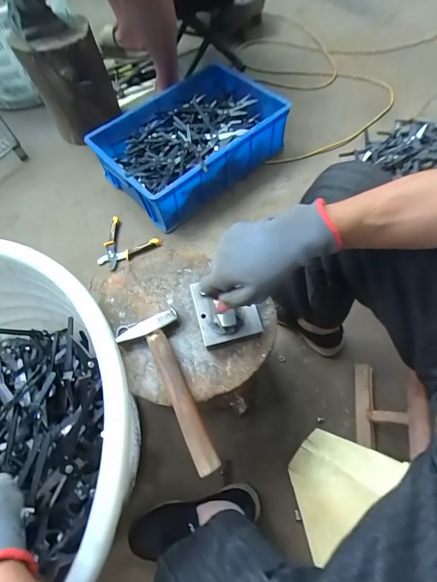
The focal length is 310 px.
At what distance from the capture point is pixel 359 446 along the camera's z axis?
2.034ft

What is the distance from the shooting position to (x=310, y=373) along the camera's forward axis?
72.1 cm

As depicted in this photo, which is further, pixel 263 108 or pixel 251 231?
pixel 263 108

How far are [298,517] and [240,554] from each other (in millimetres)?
325

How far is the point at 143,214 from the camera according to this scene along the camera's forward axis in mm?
967

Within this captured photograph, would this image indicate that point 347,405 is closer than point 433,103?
Yes

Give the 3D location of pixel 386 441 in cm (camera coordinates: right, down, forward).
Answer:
(35.3, 31.6, 65.7)

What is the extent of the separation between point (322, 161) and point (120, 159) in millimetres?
621

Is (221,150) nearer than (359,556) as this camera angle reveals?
No

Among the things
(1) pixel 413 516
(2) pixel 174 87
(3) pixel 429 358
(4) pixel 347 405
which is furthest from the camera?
(2) pixel 174 87

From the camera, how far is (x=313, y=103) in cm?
112.9

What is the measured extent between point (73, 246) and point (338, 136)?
1.036 meters

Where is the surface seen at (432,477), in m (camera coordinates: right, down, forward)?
(0.240, 0.210, 0.352)

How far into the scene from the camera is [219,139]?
0.878m

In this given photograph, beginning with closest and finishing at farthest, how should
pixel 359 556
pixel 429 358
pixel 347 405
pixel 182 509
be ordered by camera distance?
pixel 359 556
pixel 429 358
pixel 182 509
pixel 347 405

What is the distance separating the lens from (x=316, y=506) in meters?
0.597

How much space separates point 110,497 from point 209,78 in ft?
3.868

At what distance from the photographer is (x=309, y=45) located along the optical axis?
1.194 m

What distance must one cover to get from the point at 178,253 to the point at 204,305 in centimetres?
47.2

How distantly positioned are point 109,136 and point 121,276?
60.6 centimetres

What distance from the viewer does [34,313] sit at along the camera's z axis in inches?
27.07

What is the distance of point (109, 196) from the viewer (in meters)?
1.002

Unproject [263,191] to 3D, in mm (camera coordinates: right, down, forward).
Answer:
(138, -305, 961)
